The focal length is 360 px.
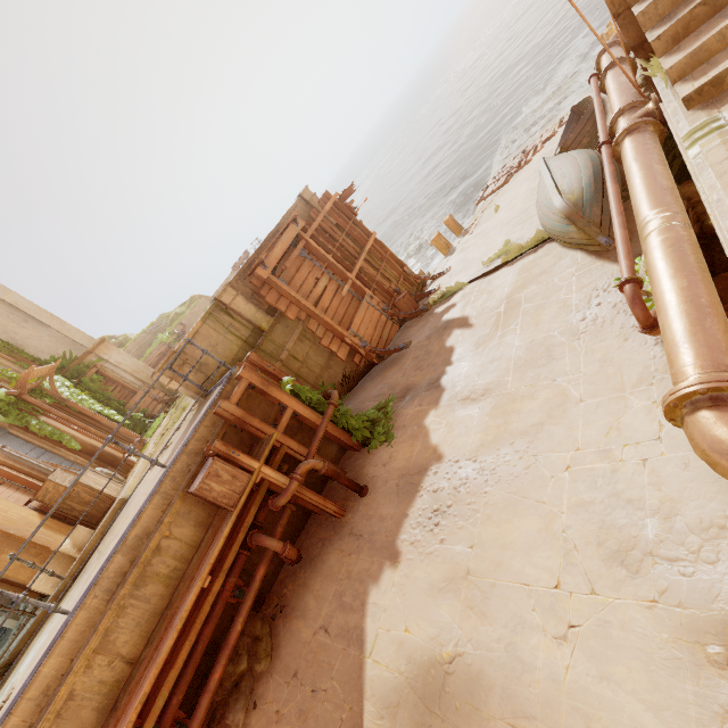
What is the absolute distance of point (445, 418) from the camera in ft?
22.4

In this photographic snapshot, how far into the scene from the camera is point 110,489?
9.19 m

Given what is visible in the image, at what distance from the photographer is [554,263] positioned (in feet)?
25.6

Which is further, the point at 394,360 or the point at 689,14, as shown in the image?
the point at 394,360

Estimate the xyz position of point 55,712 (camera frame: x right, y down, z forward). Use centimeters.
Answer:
(-358, 404, 421)

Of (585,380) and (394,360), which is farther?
(394,360)

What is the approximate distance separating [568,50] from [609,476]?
3903cm

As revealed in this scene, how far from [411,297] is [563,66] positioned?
96.0 feet

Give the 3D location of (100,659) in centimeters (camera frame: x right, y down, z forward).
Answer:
(-331, 372, 458)

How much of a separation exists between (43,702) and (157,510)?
224cm

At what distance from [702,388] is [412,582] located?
386 centimetres

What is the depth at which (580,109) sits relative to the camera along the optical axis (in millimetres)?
13062

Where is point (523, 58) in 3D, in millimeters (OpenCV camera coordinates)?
(17631, -33694, 40156)

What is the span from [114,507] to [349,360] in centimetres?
675

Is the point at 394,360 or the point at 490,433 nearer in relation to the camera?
the point at 490,433

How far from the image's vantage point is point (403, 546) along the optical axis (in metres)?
5.27

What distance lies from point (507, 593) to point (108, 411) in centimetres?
1709

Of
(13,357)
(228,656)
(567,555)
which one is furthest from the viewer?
(13,357)

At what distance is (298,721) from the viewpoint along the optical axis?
4375 millimetres

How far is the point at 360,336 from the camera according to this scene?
36.3 feet

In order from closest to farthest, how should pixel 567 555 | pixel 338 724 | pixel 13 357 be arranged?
pixel 567 555 → pixel 338 724 → pixel 13 357

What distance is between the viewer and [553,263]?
7840 mm

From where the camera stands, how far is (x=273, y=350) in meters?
9.62
